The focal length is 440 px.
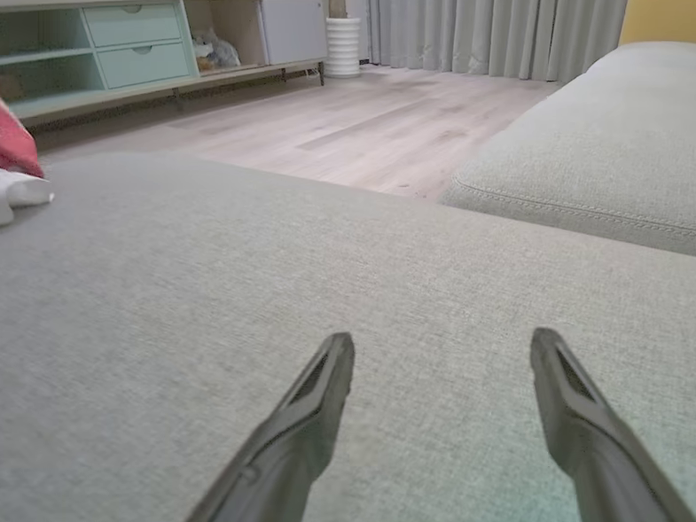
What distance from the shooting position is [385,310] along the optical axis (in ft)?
0.64

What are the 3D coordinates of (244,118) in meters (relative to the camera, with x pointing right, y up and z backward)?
(-0.484, 0.682, -2.337)

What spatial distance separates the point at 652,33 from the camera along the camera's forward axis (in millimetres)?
2091

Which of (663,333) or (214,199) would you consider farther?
(214,199)

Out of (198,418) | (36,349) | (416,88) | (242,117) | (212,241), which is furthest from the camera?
(416,88)

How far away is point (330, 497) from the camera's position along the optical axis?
4.70 inches

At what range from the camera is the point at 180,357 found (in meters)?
0.18

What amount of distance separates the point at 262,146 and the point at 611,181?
5.352 feet

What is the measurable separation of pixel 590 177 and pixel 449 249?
0.28m

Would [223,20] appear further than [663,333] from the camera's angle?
Yes

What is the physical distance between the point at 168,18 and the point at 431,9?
7.104ft

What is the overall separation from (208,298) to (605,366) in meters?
0.17

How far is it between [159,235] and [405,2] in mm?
3938

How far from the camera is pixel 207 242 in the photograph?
10.71 inches

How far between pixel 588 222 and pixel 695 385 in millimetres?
303

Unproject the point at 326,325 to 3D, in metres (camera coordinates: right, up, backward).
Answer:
(-0.009, -0.027, -0.188)

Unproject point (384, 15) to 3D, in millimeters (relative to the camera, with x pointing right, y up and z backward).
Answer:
(310, 1981, -3762)

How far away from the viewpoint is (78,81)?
2.09 meters

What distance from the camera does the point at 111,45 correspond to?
79.30 inches

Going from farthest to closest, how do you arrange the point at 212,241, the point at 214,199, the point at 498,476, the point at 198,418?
the point at 214,199 > the point at 212,241 > the point at 198,418 > the point at 498,476

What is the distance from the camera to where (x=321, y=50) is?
2.96 metres

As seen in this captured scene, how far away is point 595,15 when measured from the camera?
2895mm
